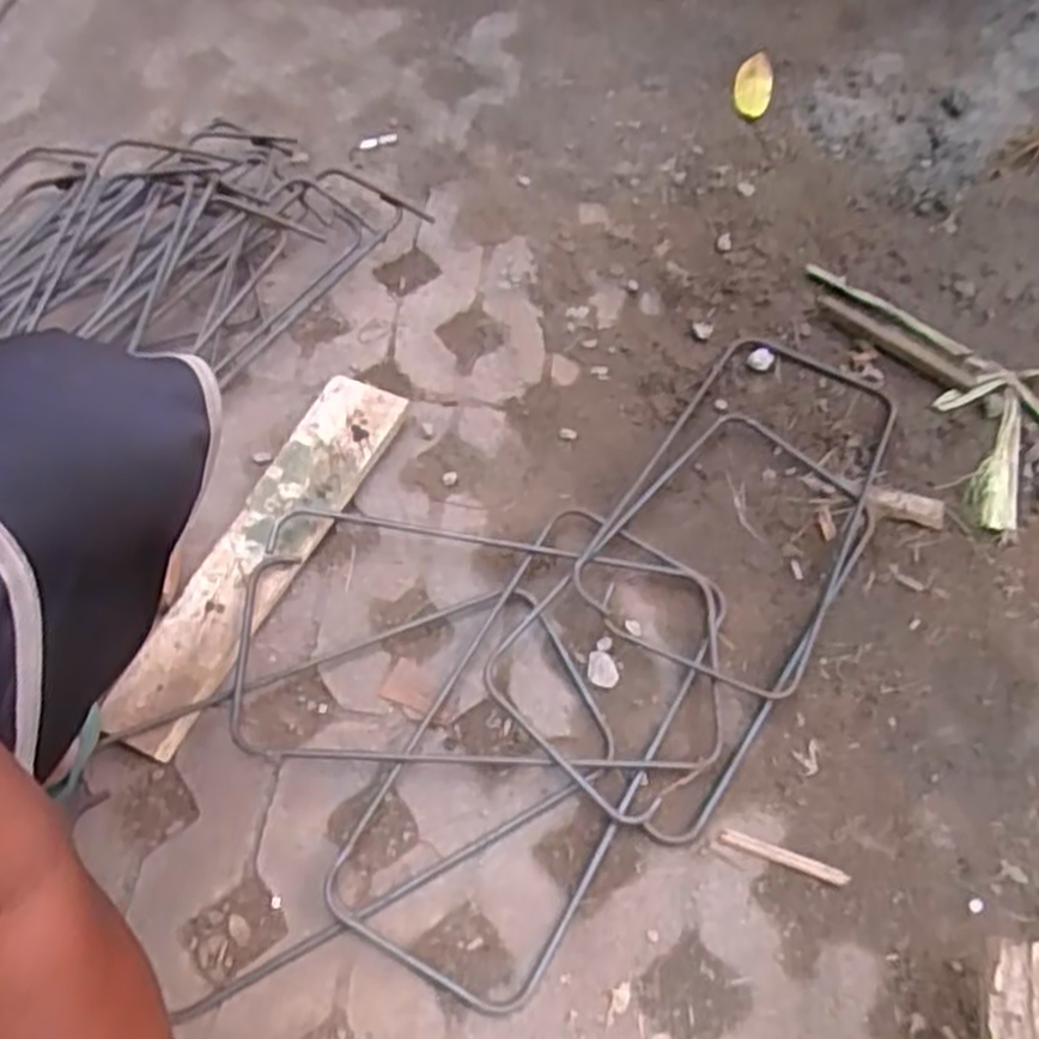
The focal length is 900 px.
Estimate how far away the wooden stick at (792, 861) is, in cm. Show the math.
Edges: (719, 833), (848, 881)
Real size ≈ 9.7 cm
Apparent size = sqrt((848 - 719)^2 + (881 - 833)^2) = 138 px
Distance = focal length * real size / apparent size = 900 * 9.7 / 138 = 63.3 cm
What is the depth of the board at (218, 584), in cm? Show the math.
Edges: (375, 386), (128, 744)
Real size ≈ 35.3 cm
Apparent size = sqrt((375 - 128)^2 + (744 - 386)^2) = 435 px
Distance = focal length * real size / apparent size = 900 * 35.3 / 435 = 73.0 cm
